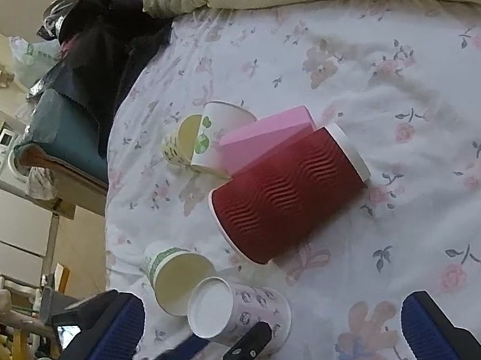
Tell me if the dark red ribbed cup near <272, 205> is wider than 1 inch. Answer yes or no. Yes.
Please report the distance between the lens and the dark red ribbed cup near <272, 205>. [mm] 273 millimetres.
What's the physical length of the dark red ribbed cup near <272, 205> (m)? 0.128 metres.
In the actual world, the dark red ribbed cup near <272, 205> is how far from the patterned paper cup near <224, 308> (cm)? 9.1 centimetres.
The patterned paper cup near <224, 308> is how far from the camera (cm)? 25.4 centimetres.
